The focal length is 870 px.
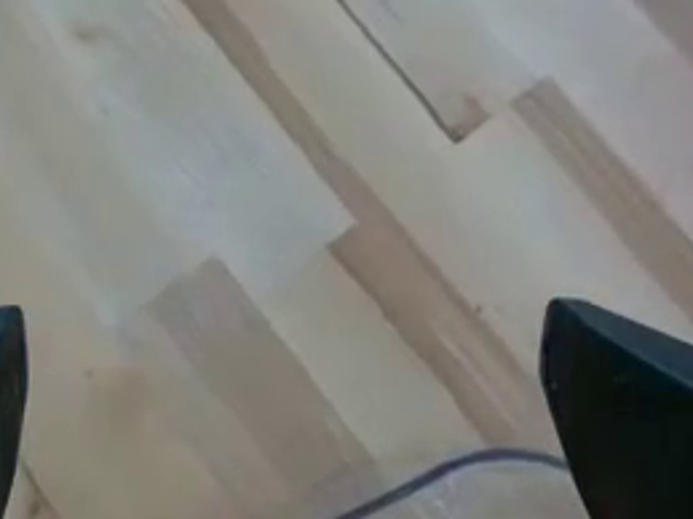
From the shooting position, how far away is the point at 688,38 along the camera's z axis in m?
0.325

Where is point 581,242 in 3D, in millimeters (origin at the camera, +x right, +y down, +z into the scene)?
(78, -6, 307)

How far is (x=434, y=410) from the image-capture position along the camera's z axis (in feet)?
0.953

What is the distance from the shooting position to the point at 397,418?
28.8 cm

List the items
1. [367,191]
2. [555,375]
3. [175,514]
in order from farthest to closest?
1. [367,191]
2. [175,514]
3. [555,375]

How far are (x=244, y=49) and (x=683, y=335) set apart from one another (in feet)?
0.574

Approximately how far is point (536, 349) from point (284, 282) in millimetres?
85

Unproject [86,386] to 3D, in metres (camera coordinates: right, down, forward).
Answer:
(-0.082, 0.040, 0.272)

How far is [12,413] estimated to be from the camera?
9.5 cm

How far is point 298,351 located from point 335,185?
5.7 centimetres

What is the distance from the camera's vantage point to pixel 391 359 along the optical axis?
0.290 meters

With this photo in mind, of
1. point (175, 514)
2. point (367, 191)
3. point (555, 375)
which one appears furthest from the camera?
point (367, 191)

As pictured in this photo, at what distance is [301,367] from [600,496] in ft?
0.620

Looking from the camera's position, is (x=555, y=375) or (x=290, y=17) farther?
(x=290, y=17)

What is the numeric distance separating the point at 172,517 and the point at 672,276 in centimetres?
18.3

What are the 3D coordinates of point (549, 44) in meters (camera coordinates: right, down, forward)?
(0.070, -0.076, 0.316)

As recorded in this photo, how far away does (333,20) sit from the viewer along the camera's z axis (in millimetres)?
304

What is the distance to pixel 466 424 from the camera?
291mm

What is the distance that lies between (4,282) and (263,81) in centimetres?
11.0

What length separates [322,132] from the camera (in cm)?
29.8

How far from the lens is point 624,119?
31.7cm

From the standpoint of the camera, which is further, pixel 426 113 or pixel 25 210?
pixel 426 113
